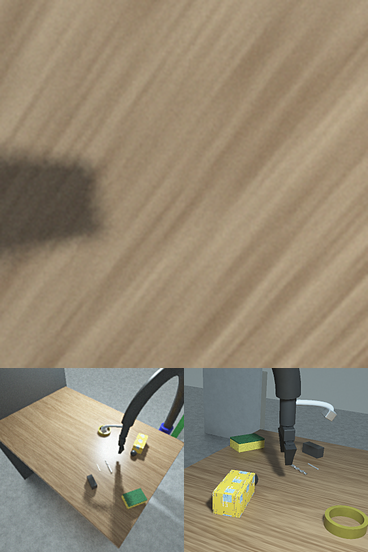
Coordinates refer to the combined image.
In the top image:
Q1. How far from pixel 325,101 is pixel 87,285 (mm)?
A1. About 78mm apart.

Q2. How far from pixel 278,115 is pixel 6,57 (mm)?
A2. About 63mm apart.

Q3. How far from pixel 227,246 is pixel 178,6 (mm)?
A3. About 60mm apart.

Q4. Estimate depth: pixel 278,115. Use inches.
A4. Maybe 7.8in.

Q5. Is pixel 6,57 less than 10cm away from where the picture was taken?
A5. no

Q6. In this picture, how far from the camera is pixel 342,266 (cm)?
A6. Maybe 21.2cm.

